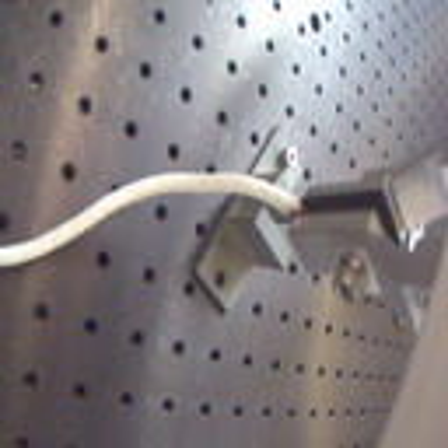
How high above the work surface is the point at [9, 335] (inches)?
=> 0.0 inches
